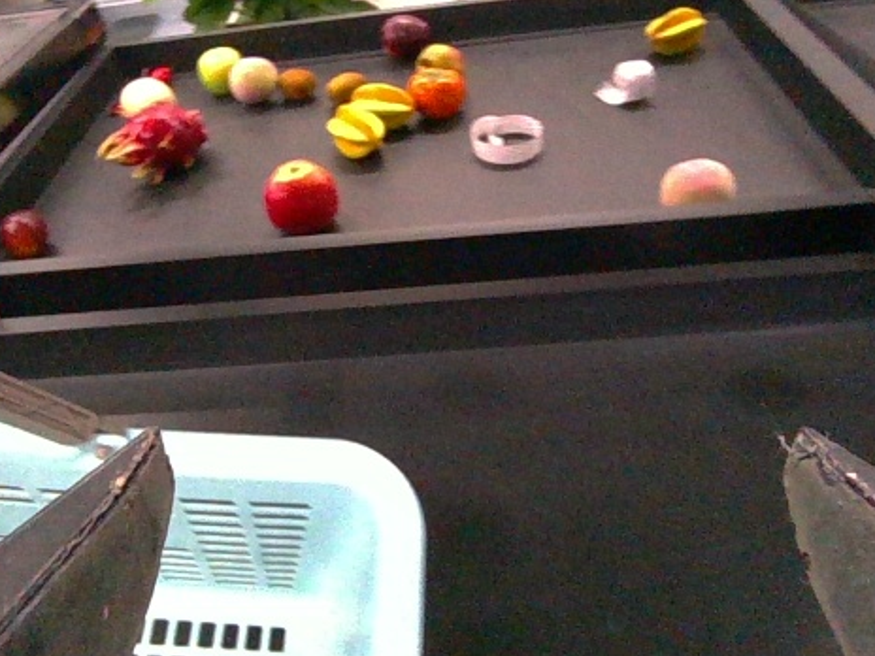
Depth-wise, along the approach, the basket at pixel (287, 604) lies in front of the fingers by 20.3 centimeters.
To point right at the basket at pixel (287, 604), the image-frame shift for the gripper is down.
The off-center distance of the basket at pixel (287, 604) from the gripper centerline is 7.3 centimeters to the left.
